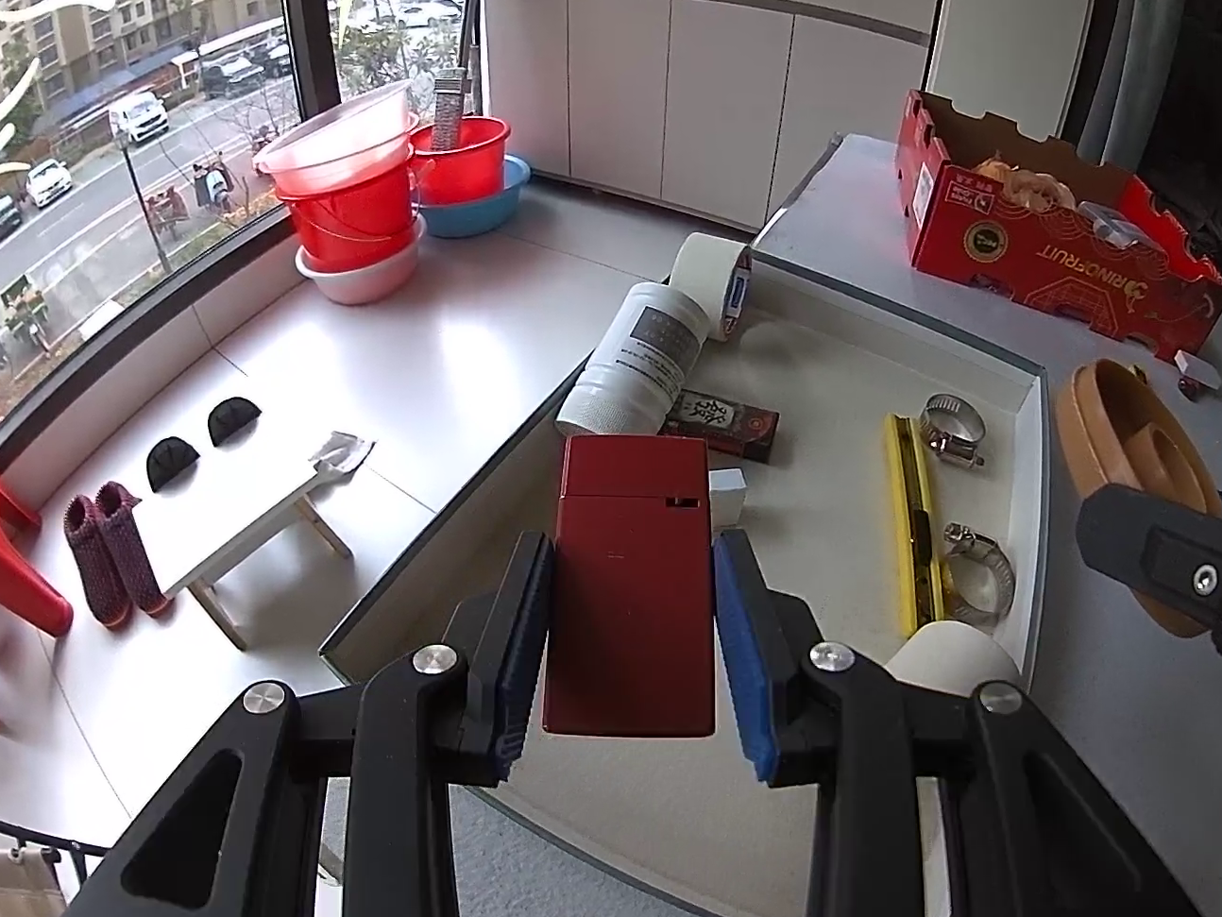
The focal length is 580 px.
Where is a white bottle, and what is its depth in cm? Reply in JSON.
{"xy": [626, 386], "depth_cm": 21.7}
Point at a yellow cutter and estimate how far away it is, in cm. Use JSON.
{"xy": [920, 569], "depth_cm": 20.1}
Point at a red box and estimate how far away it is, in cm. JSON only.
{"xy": [973, 225], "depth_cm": 34.0}
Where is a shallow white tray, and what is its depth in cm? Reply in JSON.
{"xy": [679, 817], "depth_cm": 14.6}
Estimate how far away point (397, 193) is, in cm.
113.6
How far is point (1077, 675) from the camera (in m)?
0.170
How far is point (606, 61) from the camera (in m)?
1.248
